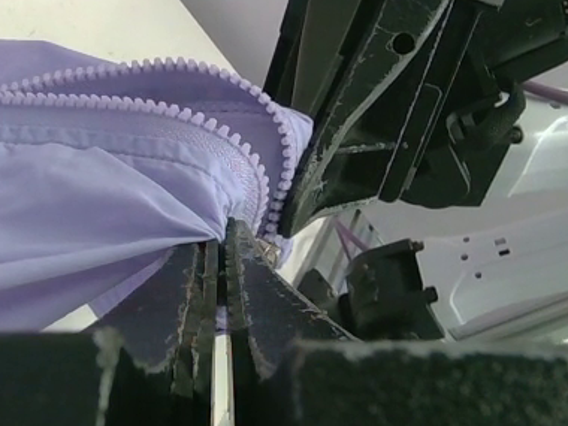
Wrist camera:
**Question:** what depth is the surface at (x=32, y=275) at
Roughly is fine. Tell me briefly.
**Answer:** Somewhere near 13 cm.

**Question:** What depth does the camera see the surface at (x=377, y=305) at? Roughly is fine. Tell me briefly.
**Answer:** Around 49 cm.

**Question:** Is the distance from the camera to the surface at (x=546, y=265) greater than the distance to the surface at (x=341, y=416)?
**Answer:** yes

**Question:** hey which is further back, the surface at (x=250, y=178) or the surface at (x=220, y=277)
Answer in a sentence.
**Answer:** The surface at (x=250, y=178) is deeper.

